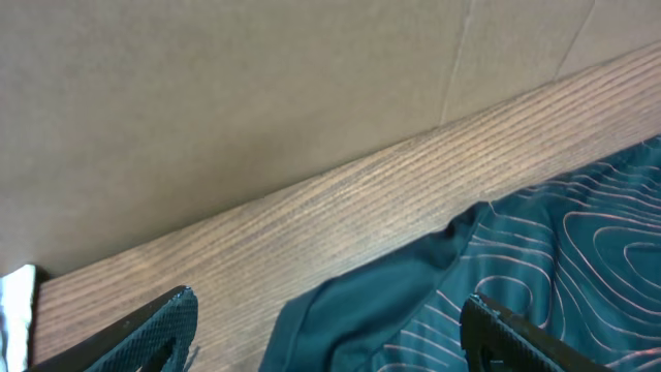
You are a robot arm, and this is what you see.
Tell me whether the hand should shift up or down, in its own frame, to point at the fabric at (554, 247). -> Move the gripper down.
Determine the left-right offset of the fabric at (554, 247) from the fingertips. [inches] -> Just about 6.2 in right.
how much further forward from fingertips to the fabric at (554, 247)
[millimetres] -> Approx. 123 mm.
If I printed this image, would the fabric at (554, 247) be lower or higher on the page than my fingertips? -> The fabric at (554, 247) is higher in the image.
